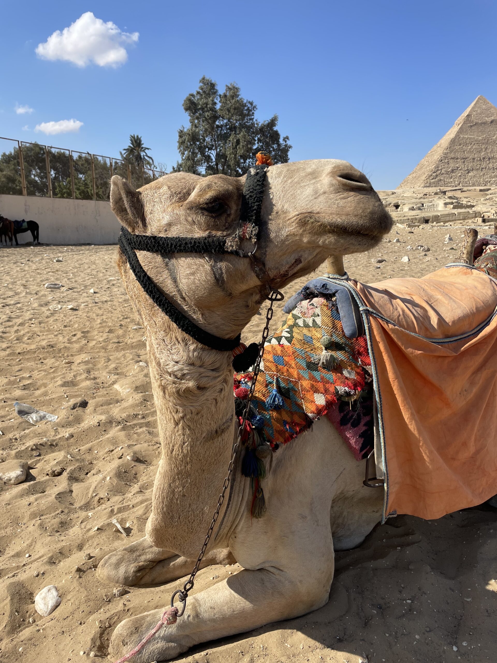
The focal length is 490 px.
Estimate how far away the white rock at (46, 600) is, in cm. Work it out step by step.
Edges: (57, 589), (36, 611)
Physical size ≈ 15.1 cm
Apparent size = √((57 − 36)² + (611 − 589)²) = 30 px
Distance = focal length × physical size ÷ apparent size = 490 × 15.1 ÷ 30 = 246.6 cm
